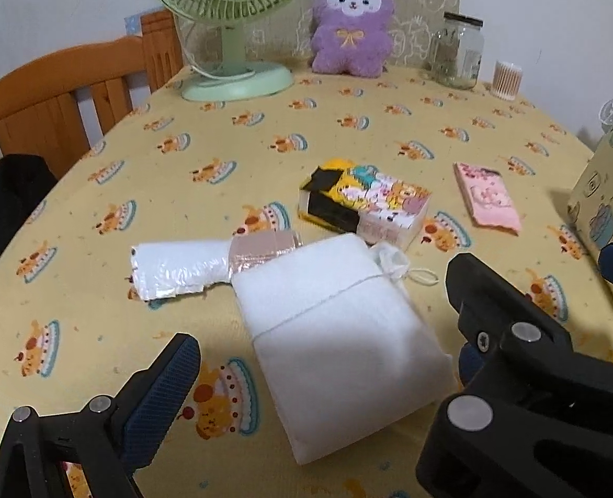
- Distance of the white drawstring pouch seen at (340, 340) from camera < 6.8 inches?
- Yes.
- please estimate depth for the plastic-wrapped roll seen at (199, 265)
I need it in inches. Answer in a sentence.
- The distance between the lens and the plastic-wrapped roll seen at (199, 265) is 6.3 inches.
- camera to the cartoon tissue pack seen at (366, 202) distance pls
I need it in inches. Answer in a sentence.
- The camera is separated from the cartoon tissue pack seen at (366, 202) by 7.2 inches.
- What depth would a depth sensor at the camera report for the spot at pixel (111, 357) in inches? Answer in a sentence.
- By my estimate, the spot at pixel (111, 357) is 5.3 inches from the camera.
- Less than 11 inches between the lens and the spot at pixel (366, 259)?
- Yes.
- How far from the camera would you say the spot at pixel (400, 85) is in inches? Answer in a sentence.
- In this image, the depth of the spot at pixel (400, 85) is roughly 17.9 inches.
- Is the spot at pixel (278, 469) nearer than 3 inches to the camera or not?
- No.
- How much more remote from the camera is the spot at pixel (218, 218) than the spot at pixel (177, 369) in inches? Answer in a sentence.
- In this image, the spot at pixel (218, 218) is behind the spot at pixel (177, 369) by roughly 4.6 inches.
